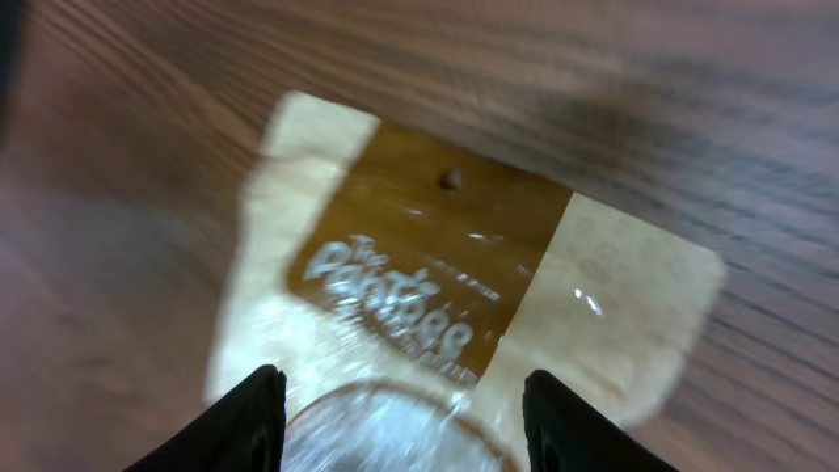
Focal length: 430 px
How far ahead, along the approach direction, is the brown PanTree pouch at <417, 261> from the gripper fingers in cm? Roughly 4 cm.
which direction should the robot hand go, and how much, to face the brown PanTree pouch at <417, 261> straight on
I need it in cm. The move is 0 cm right and 1 cm up.
